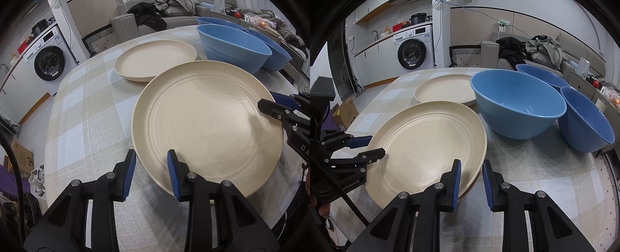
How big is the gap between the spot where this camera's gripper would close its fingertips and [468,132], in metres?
0.055

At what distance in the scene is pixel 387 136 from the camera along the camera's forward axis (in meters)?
0.179

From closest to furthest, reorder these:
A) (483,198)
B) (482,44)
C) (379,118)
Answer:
(483,198)
(379,118)
(482,44)

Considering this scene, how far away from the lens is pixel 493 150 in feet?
0.584

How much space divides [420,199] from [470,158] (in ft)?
0.288

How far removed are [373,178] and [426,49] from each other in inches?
63.04

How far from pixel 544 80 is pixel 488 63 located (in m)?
1.083

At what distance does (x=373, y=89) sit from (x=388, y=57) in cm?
69.5

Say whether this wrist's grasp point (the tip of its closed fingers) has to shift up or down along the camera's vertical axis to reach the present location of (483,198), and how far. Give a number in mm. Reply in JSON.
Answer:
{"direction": "down", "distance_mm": 43}

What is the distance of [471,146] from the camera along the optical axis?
156mm

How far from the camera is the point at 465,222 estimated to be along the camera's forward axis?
0.112 meters

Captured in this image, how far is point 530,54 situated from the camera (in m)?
1.196

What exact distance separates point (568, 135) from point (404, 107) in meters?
0.370

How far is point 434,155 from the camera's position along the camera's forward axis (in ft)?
0.540

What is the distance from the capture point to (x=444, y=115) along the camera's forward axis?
0.197 m

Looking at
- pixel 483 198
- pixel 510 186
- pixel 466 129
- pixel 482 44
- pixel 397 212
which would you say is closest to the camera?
pixel 397 212

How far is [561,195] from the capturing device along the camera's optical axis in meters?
0.119

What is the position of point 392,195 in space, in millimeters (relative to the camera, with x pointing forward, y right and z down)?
(119, -105, 83)

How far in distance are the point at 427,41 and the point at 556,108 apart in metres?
1.640

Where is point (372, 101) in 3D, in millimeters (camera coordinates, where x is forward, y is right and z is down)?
(307, -350, -118)

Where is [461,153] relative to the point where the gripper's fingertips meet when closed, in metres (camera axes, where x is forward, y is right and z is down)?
(0.029, -0.012, -0.011)

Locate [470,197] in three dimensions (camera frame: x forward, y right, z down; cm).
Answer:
(13.1, 0.0, 7.8)

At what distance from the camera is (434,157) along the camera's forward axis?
16.3 centimetres

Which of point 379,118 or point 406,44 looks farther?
point 406,44

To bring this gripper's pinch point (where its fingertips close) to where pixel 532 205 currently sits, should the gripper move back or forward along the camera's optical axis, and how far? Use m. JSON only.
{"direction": "back", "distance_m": 0.068}

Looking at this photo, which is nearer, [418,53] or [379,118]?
[379,118]

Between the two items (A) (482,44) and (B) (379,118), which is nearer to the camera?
(B) (379,118)
